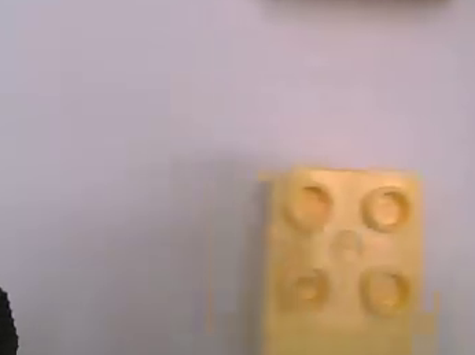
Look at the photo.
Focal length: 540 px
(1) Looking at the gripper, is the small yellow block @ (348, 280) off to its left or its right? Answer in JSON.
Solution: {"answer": "right"}
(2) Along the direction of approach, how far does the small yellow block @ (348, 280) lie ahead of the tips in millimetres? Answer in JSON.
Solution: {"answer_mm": 12}
